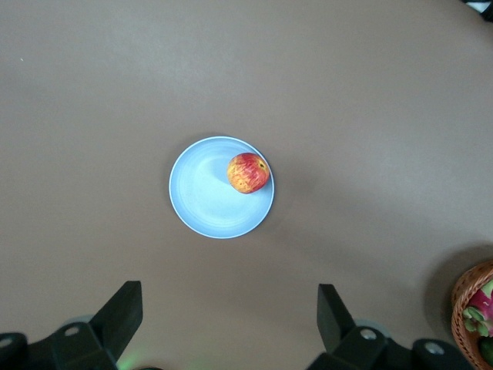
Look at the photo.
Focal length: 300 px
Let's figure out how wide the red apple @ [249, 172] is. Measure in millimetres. 69 millimetres
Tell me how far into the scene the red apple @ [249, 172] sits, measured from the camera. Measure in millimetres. 510 millimetres
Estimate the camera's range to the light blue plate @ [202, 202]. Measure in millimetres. 593 millimetres
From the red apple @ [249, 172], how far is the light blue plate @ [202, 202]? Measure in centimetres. 13.6 centimetres
